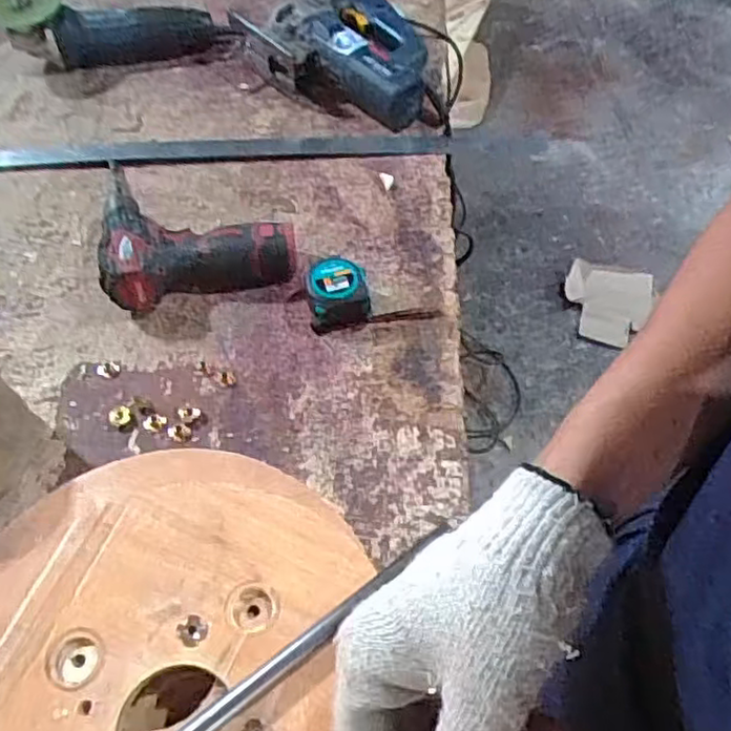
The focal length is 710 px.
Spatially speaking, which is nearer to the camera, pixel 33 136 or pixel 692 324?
pixel 692 324

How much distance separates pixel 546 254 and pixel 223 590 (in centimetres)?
134.7

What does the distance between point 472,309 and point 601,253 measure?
0.343 m

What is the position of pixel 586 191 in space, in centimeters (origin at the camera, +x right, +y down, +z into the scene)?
(55.3, -43.5, 176.5)

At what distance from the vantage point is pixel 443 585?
0.910 ft

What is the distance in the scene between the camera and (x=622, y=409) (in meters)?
0.299

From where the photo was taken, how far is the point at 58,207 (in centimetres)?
80.4

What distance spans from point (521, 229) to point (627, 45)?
0.682 meters

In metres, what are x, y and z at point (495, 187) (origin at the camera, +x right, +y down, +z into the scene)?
(0.319, -0.438, 1.739)

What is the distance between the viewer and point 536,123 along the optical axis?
1.826 meters

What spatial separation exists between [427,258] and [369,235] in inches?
2.77

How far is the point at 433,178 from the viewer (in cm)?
81.5

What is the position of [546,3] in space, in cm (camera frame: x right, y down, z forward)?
(53.1, -106.1, 207.1)

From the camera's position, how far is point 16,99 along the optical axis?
895 mm

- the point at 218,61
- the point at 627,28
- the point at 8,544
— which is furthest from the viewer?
the point at 627,28

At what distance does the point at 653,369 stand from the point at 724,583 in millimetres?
93

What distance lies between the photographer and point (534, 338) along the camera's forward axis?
1.542 m

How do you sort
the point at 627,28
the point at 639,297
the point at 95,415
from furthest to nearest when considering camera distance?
the point at 627,28, the point at 639,297, the point at 95,415

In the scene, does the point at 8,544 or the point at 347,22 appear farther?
the point at 347,22

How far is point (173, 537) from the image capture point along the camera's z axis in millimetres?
515

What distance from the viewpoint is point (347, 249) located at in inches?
29.80

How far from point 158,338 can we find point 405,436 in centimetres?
26.7

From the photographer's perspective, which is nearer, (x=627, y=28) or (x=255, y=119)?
(x=255, y=119)
